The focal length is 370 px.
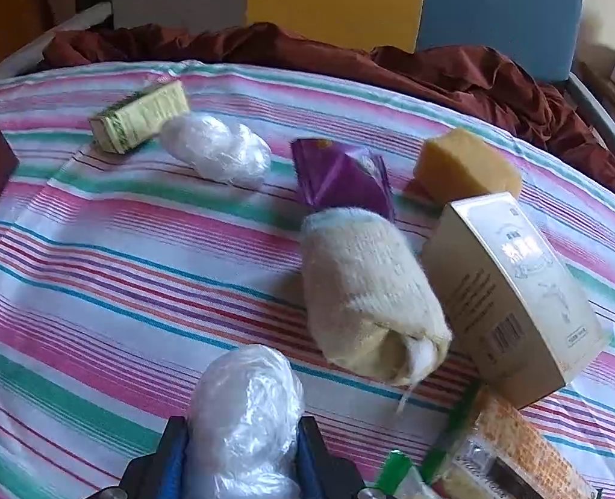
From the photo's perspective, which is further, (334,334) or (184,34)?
(184,34)

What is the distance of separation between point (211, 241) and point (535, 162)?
308 mm

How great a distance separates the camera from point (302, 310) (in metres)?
0.175

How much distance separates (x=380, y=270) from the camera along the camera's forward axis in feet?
0.472

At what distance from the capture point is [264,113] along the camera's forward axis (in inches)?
11.09

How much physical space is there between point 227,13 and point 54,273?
2.643 ft

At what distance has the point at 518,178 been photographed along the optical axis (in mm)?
223

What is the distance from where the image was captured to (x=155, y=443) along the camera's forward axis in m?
0.125

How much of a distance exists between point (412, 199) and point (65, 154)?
0.837 feet

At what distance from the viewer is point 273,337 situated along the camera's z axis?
16.3cm

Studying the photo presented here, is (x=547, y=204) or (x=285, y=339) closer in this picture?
(x=285, y=339)

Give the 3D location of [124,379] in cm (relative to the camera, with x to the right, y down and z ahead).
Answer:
(-7.9, 5.5, 14.0)

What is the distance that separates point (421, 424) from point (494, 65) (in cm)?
49.8

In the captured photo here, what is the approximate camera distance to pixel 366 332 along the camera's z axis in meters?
0.132

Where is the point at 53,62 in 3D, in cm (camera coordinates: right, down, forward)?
(-34.5, -30.4, 40.5)

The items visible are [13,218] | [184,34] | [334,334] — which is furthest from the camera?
[184,34]

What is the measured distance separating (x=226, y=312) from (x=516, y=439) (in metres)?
0.146

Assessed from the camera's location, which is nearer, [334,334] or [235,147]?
[334,334]

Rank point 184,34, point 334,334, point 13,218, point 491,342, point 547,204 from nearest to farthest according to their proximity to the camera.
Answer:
point 334,334 < point 491,342 < point 13,218 < point 547,204 < point 184,34

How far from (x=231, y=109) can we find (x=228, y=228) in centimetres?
13.2

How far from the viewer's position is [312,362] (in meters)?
0.157

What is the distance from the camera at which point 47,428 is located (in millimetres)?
118

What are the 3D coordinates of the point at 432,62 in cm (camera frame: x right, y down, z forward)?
(17.4, -25.6, 43.5)
